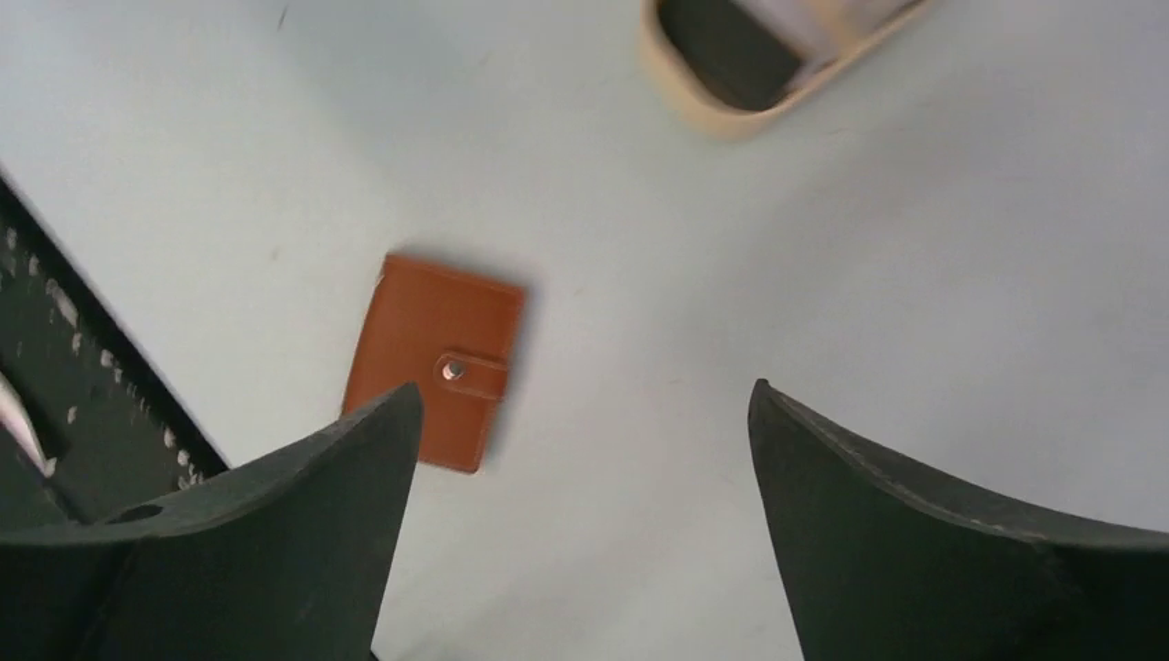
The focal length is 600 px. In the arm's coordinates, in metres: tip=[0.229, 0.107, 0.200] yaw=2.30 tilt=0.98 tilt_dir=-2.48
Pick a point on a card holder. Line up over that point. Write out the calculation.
Card holder: at (440, 329)
Going straight down, the gripper lands at: (553, 387)
Error right in the picture: about -0.061 m
Error up in the picture: about 0.031 m
Picture right, in the arm's axes = (cos(yaw), sin(yaw)) = (cos(2.30), sin(2.30)) = (-0.666, 0.746)
Picture up, in the arm's axes = (-sin(yaw), cos(yaw)) = (-0.746, -0.666)
Move = error right * picture right + error up * picture up = -0.061 * (-0.666, 0.746) + 0.031 * (-0.746, -0.666) = (0.018, -0.066) m
Target = tip + move = (0.229, 0.107) + (0.018, -0.066) = (0.247, 0.041) m
Length of the move = sqrt(0.018^2 + (-0.066)^2) = 0.068 m
Lined up already (within 0.02 m)? 0.068 >= 0.02, so no
